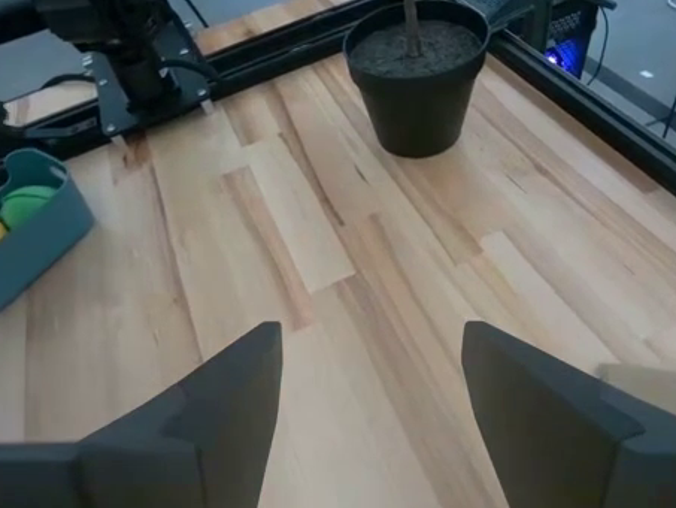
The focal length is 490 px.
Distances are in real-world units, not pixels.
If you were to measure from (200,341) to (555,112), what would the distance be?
0.38m

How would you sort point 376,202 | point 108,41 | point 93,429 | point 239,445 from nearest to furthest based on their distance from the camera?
point 239,445 < point 93,429 < point 376,202 < point 108,41

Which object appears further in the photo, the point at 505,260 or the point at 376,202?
the point at 376,202

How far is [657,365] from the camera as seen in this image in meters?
0.31

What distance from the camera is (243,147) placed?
1.666 ft

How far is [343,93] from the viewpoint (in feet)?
1.75

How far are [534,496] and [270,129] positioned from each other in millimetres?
484

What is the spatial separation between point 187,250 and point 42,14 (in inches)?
9.71

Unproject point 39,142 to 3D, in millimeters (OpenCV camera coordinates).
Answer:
(-328, -122, 526)

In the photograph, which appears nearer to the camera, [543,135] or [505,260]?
[505,260]

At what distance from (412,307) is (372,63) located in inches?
8.24

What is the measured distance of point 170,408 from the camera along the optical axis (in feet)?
0.21

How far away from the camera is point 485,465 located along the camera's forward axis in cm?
28.6

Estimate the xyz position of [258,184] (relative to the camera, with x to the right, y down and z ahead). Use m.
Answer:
(-0.077, -0.067, 0.469)

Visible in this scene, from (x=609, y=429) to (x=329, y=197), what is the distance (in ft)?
1.28

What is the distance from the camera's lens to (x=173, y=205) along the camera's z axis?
0.47 metres

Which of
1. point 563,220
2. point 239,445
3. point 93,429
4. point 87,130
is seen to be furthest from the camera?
point 87,130

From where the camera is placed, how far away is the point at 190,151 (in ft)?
1.70

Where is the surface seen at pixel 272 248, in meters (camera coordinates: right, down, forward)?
(-0.056, -0.005, 0.416)

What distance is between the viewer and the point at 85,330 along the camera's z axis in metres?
0.40

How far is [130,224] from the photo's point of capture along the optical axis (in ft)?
1.53

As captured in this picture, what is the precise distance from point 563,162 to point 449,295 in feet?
0.55

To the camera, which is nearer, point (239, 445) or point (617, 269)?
point (239, 445)
